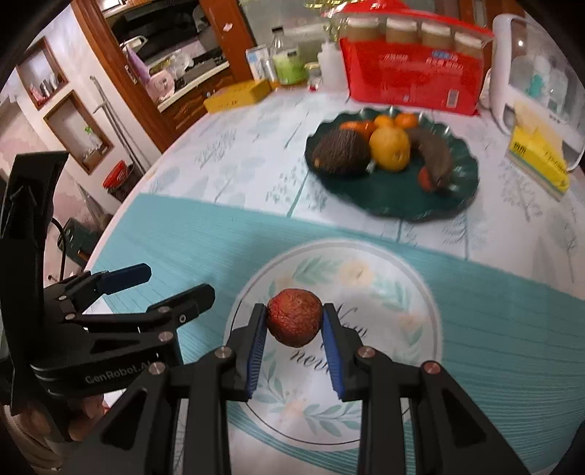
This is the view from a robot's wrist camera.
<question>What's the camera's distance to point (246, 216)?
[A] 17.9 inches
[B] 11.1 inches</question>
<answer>[B]</answer>
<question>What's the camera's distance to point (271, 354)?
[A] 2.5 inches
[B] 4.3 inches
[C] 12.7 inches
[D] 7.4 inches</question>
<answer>[D]</answer>
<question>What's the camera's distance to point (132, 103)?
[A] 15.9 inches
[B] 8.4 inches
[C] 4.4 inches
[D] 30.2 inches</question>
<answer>[D]</answer>
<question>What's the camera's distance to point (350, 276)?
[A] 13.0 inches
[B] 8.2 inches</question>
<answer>[B]</answer>
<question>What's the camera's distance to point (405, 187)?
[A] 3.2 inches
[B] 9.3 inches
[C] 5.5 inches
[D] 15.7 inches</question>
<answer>[B]</answer>
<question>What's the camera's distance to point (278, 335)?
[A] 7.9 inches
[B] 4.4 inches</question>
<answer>[B]</answer>
